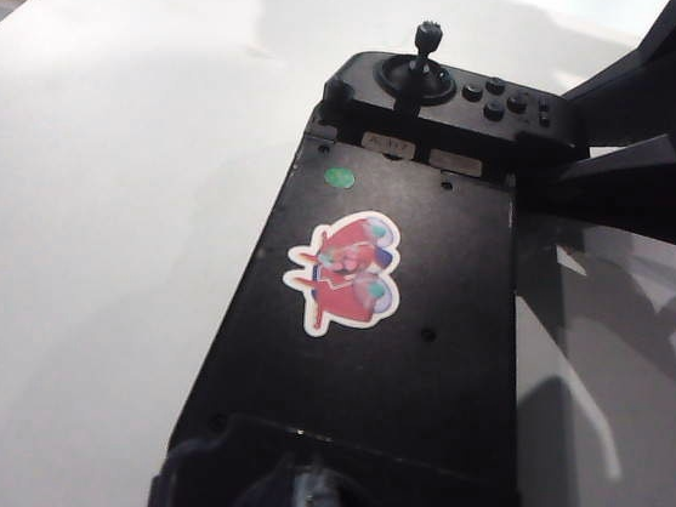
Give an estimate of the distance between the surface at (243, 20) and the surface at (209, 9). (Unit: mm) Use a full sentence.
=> The straight-line distance between the surface at (243, 20) and the surface at (209, 9) is 19 millimetres.
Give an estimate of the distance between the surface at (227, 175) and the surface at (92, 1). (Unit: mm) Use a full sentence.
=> The straight-line distance between the surface at (227, 175) and the surface at (92, 1) is 137 millimetres.
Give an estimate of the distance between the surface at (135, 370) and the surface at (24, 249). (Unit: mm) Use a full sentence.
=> The straight-line distance between the surface at (135, 370) and the surface at (24, 249) is 58 millimetres.
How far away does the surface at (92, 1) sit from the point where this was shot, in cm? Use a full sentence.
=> Seen from the camera, the surface at (92, 1) lies at a depth of 28.0 centimetres.
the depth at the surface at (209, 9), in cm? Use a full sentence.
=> In camera coordinates, the surface at (209, 9) has a depth of 29.6 centimetres.
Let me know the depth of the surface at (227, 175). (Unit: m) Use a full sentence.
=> The range from the camera to the surface at (227, 175) is 0.219 metres.
